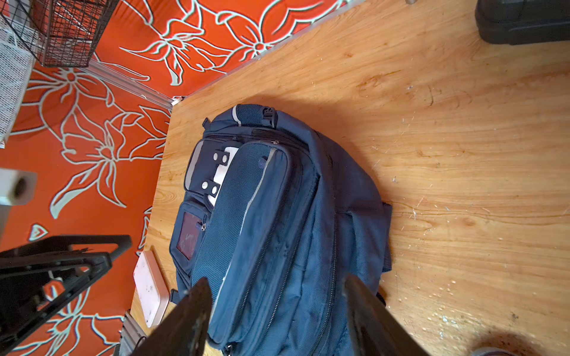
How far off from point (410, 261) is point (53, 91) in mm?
946

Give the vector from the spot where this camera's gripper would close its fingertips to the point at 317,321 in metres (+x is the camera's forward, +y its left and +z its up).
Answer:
(0.097, -0.039, -0.085)

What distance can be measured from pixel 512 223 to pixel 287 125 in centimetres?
26.2

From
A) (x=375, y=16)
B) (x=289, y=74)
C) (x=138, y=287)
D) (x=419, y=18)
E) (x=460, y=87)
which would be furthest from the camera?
(x=138, y=287)

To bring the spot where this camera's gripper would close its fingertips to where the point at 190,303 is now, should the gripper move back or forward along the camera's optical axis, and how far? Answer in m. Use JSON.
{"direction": "back", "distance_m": 0.019}

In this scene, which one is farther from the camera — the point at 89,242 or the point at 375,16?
the point at 375,16

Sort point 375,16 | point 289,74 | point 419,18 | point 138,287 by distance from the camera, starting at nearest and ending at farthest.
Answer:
1. point 419,18
2. point 375,16
3. point 289,74
4. point 138,287

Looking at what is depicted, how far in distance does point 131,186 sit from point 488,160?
3.002 feet

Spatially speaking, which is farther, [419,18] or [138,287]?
[138,287]

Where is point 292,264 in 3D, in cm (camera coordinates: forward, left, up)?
(21.0, -1.5, -9.1)

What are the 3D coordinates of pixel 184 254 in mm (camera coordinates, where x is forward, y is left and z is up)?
(426, 200, -166)

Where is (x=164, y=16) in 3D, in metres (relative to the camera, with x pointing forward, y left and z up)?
(0.463, 0.263, 0.337)

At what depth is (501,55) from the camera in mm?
215

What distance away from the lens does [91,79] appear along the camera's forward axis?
65.4 centimetres

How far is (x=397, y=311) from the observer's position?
0.228 metres

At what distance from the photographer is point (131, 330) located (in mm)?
632

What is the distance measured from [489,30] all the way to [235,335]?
1.313 ft

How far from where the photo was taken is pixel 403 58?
278 millimetres

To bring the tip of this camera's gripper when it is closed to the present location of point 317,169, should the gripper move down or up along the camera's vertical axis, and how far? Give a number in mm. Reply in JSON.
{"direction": "up", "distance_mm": 53}

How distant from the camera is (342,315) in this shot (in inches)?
8.02

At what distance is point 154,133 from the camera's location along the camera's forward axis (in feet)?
2.598

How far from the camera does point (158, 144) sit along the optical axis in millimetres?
801

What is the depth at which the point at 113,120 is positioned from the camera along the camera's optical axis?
0.693 metres

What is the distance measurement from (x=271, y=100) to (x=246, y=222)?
28.0 centimetres

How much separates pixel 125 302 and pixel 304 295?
807 mm

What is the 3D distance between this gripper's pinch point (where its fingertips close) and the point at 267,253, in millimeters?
131

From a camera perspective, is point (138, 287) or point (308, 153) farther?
point (138, 287)
